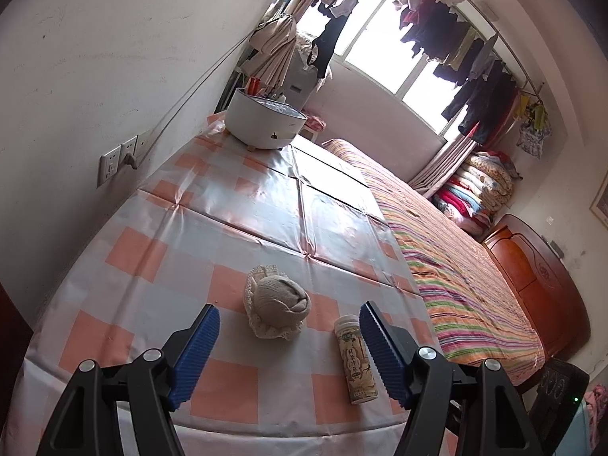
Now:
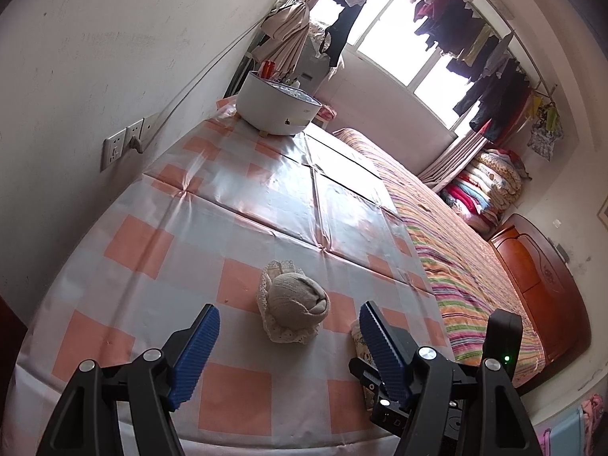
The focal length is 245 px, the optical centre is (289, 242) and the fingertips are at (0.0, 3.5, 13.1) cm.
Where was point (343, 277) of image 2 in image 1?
[327, 281]
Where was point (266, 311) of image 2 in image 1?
[252, 310]
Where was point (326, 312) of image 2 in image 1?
[306, 310]
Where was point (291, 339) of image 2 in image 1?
[274, 335]
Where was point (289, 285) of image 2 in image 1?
[272, 286]
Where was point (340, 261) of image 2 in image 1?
[325, 266]
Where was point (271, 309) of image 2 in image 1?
[256, 308]
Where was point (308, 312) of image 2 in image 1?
[289, 310]
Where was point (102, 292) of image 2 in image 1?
[104, 294]
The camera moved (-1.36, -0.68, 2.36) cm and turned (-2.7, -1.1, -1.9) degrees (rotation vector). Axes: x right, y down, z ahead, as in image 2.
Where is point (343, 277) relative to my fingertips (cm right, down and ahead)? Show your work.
In image 1: (327, 281)
Lens distortion: small
Corrected for the turn = (327, 281) rotated by (2.7, 1.1, 1.9) degrees = (330, 271)
Disparity in x = 330 − 343 = -13 px
Pixels from centre = 330 − 289 = 41 px
Depth = (focal length × move right − pixels from centre × move ahead) / disparity = (245 × (-1.36) − 41 × 2.36) / (-13) = (-333.2 − 96.76) / (-13) = -429.96 / (-13) = 33.1 cm
Right of the camera ≈ 7.5 cm
Down from the camera ≈ 4.9 cm
From the fingertips = (right, down, depth) − fingertips = (7.5, 4.9, 33.1) − (0.0, 3.5, 13.1) = (7.5, 1.4, 20.0) cm
Would closing now pinch that exact spot? no
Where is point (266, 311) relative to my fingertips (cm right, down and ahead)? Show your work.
In image 1: (252, 310)
Lens distortion: small
Corrected for the turn = (252, 310) rotated by (2.7, 1.1, 1.9) degrees = (255, 296)
Disparity in y = 296 − 311 = -15 px
Pixels from centre = 296 − 242 = 54 px
Depth = (focal length × move down − pixels from centre × move ahead) / disparity = (245 × (-0.68) − 54 × 2.36) / (-15) = (-166.6 − 127.44) / (-15) = -294.04 / (-15) = 19.6 cm
Right of the camera ≈ -1.9 cm
Down from the camera ≈ 5.8 cm
From the fingertips = (right, down, depth) − fingertips = (-1.9, 5.8, 19.6) − (0.0, 3.5, 13.1) = (-1.9, 2.3, 6.5) cm
Would closing now pinch that exact spot? no
